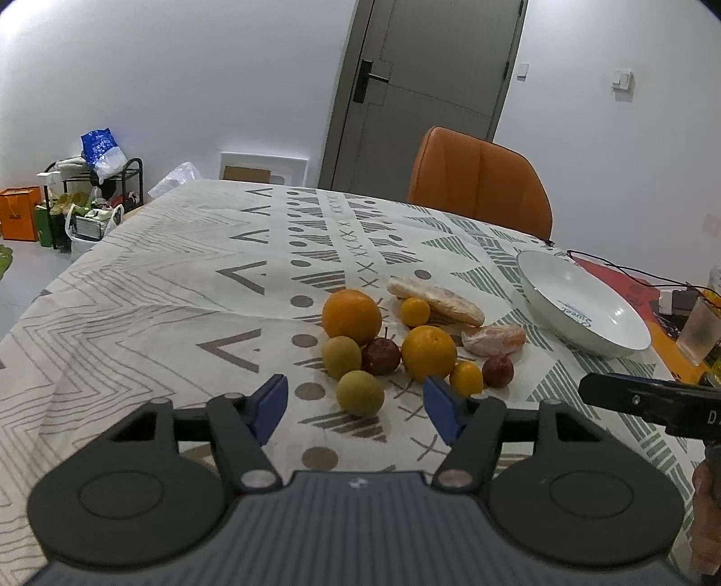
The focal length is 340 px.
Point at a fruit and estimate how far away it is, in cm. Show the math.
Location: (351, 314)
Endpoints: (323, 308), (381, 324)
Size in pixels = √((381 - 323)² + (324 - 308)²) = 60 px
Physical size ≈ 4.0 cm
Distance = focal length · physical size / size in pixels = 340 · 4.0 / 60 = 22.7 cm
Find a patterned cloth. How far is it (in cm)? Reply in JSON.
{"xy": [203, 298], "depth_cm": 23.9}
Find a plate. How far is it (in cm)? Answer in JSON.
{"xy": [579, 306], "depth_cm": 37.8}
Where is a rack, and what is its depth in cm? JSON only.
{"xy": [134, 167], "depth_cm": 138.6}
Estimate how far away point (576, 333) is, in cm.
27.5
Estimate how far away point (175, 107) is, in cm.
130.5
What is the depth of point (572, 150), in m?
1.043
